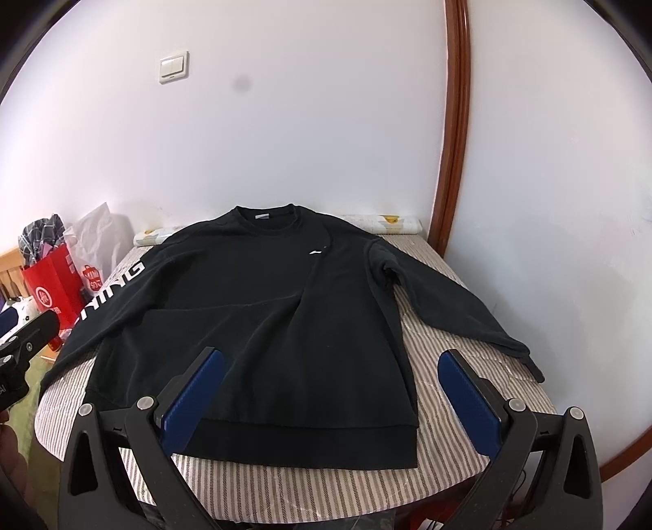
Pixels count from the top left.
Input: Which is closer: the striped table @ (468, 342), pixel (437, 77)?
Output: striped table @ (468, 342)
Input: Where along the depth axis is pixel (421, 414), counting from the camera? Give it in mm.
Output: 255
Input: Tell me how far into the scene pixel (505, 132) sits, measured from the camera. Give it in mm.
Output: 454
